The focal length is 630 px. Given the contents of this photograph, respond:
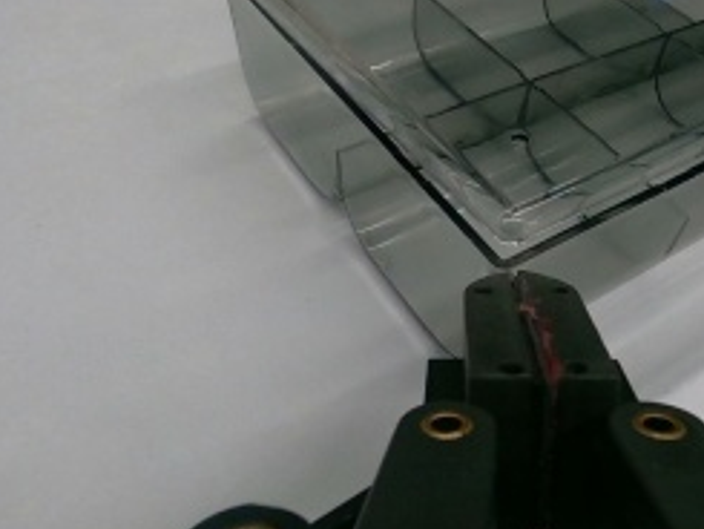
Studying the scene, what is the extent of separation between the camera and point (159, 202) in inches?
7.29

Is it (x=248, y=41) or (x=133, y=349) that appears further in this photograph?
(x=248, y=41)

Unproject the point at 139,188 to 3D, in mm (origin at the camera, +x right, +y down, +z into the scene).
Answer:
(-59, -21, 189)

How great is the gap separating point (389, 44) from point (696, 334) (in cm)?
13.8

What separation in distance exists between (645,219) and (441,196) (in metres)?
0.048

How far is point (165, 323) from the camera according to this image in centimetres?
16.0

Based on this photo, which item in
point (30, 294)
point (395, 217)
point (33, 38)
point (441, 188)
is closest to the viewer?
point (441, 188)

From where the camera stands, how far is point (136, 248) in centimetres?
17.5

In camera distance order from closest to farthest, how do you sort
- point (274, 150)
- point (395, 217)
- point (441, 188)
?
1. point (441, 188)
2. point (395, 217)
3. point (274, 150)

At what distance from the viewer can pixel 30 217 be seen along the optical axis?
7.21 inches

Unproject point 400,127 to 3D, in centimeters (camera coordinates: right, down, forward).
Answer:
(1.0, -2.8, 13.0)

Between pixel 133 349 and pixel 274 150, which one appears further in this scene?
pixel 274 150

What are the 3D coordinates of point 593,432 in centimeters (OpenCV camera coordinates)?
(2.9, 2.0, 7.1)

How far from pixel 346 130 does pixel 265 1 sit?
0.045 m

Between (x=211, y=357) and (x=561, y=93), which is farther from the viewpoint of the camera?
(x=561, y=93)

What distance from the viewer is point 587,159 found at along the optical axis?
18.8 cm

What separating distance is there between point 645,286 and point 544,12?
12.5 cm

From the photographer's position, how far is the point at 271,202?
18.4 centimetres

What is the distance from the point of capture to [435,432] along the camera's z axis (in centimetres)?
6.7

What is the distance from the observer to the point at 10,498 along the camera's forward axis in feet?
0.441

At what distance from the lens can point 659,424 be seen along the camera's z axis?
6.6 cm

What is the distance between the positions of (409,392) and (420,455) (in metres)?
0.081

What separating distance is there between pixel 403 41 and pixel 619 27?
0.252 feet
